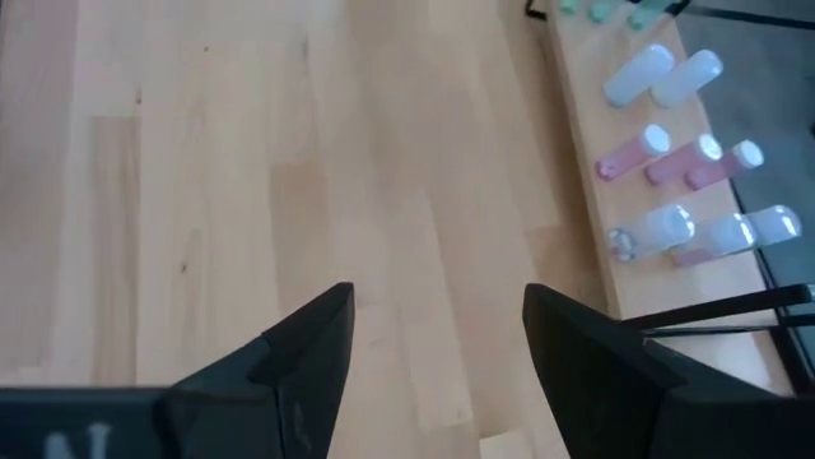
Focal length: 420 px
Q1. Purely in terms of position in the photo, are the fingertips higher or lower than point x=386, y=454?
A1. higher

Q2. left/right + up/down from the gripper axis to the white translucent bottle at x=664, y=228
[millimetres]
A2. 191 millimetres right, 60 millimetres down

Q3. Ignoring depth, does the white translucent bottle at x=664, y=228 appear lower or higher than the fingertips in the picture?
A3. higher

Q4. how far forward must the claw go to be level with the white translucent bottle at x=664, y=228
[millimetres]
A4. 211 millimetres

